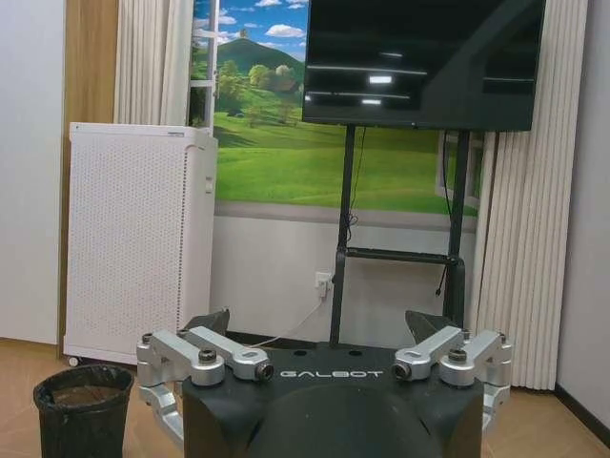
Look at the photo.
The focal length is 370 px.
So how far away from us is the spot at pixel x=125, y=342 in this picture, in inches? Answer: 62.4 inches
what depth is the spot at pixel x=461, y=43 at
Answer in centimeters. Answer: 153.8 centimeters
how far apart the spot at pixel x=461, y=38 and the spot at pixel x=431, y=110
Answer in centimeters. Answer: 31.0 centimeters
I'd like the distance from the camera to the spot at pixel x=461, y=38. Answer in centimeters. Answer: 153.6 centimeters
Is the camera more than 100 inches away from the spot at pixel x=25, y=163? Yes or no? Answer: no
